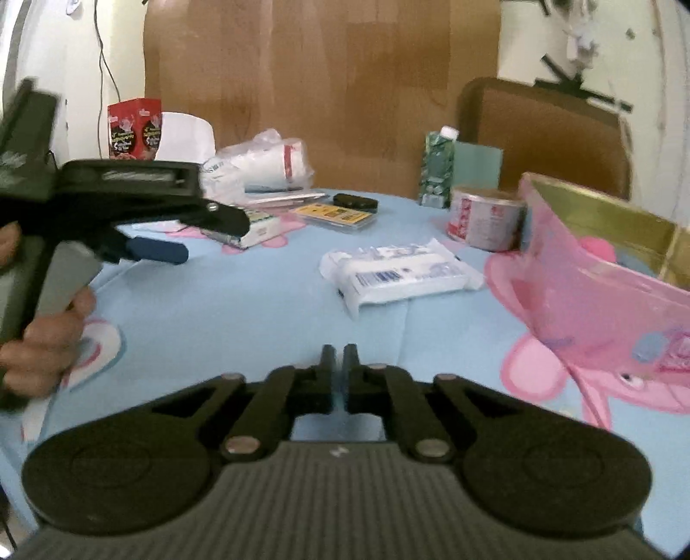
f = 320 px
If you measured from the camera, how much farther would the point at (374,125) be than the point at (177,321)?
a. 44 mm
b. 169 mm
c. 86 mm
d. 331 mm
d

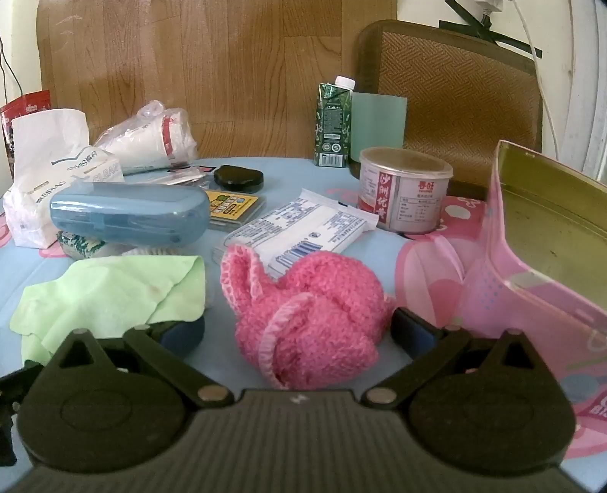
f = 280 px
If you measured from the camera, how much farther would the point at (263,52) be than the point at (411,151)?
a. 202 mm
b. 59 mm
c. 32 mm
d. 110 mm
d

